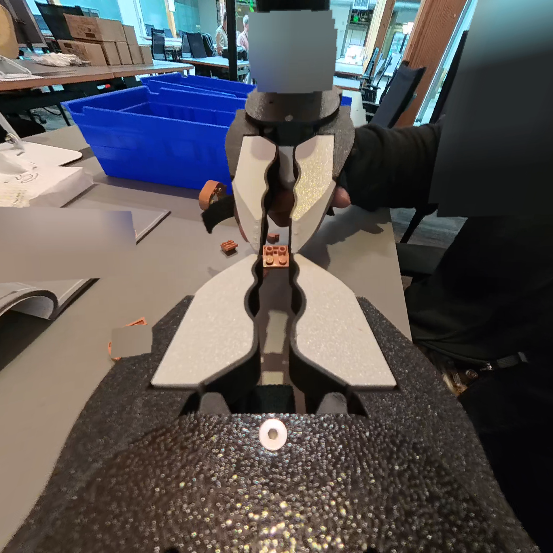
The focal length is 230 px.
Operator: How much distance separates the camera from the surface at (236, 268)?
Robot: Around 0.112 m.
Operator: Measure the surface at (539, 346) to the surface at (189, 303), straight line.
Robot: approx 0.259 m
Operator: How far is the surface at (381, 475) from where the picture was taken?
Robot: Its depth is about 0.043 m.
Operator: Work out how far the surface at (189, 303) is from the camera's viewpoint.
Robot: The surface at (189, 303) sits about 0.090 m away.
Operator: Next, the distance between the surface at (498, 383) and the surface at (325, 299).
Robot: approx 0.217 m
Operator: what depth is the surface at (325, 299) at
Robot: I'd say 0.093 m.
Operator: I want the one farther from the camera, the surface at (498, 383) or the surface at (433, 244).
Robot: The surface at (433, 244) is the farther one.
